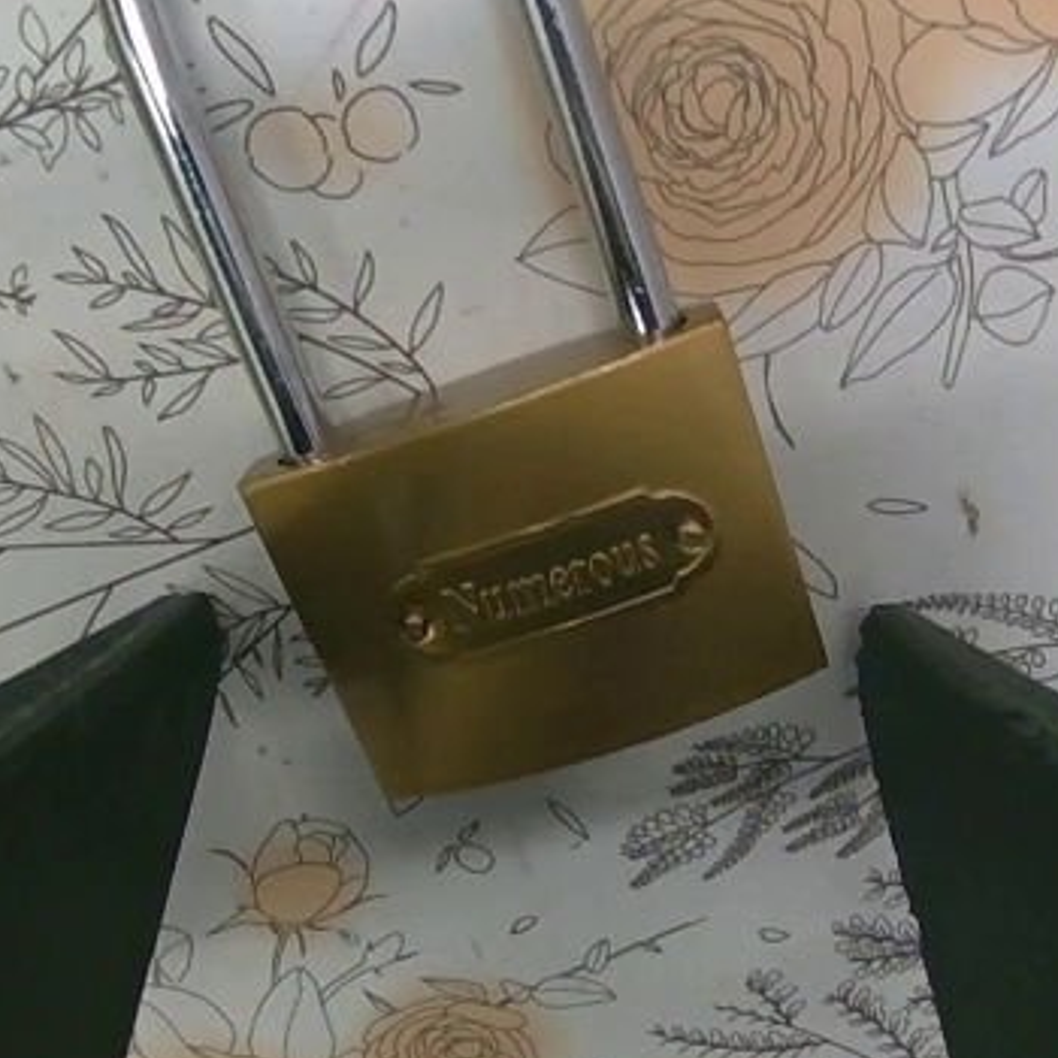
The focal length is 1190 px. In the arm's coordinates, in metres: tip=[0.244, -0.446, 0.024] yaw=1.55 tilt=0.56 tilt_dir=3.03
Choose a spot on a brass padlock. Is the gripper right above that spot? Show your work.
Brass padlock: at (539, 563)
Spot straight below the gripper: (533, 628)
Offset right in the image ~ 0.001 m
Offset up in the image ~ 0.015 m
Image right, in the arm's axes = (cos(yaw), sin(yaw)) = (cos(1.55), sin(1.55)) = (0.021, 1.000)
Image up, in the arm's axes = (-sin(yaw), cos(yaw)) = (-1.000, 0.021)
Move = offset right * image right + offset up * image up = 0.001 * (0.021, 1.000) + 0.015 * (-1.000, 0.021) = (-0.015, 0.001) m
Goal = tip + move = (0.244, -0.446) + (-0.015, 0.001) = (0.229, -0.445) m
Distance to move = sqrt((-0.015)**2 + 0.001**2) = 0.015 m
Lined up (within 0.02 m)? 0.015 < 0.02, so yes
